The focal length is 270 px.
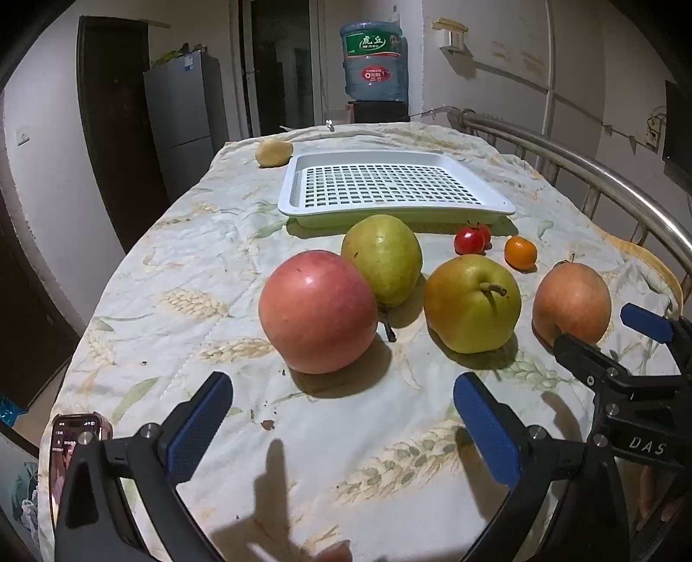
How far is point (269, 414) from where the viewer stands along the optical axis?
0.485 ft

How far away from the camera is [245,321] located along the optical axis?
0.203 metres

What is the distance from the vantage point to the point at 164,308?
211 millimetres

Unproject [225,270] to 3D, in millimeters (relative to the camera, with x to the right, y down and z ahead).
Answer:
(-117, -27, 250)

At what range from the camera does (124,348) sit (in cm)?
17.6

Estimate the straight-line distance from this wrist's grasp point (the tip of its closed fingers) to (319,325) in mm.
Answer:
23

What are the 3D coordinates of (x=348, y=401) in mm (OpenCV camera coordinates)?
(4, 64, 155)

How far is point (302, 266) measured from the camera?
142 millimetres

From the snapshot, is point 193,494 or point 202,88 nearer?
point 193,494

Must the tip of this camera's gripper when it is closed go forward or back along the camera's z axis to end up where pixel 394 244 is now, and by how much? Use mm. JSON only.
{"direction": "forward", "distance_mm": 54}

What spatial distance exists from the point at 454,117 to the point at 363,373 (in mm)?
1024

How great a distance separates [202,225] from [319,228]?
172mm

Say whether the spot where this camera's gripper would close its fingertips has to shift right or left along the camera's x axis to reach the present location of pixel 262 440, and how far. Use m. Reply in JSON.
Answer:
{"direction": "left", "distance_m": 0.046}

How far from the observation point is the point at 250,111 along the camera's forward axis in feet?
6.833

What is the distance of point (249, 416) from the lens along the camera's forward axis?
0.146 meters

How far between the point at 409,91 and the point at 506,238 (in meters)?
0.940

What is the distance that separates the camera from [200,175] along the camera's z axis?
1.741m

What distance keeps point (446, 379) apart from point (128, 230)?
1.978 metres

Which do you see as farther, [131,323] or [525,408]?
[131,323]

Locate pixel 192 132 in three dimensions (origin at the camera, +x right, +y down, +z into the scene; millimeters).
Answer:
(-1122, -1238, 1484)

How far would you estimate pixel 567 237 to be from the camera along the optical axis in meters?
0.295

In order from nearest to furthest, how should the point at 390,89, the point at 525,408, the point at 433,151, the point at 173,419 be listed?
the point at 173,419 < the point at 525,408 < the point at 433,151 < the point at 390,89

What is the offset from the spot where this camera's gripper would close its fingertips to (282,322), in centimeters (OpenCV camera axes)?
(-3.0, -2.2, 0.3)

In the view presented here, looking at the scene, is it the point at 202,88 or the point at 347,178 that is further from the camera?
the point at 202,88

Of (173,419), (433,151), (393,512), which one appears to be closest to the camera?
(173,419)

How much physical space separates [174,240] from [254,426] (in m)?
0.283

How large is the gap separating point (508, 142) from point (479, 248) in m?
0.603
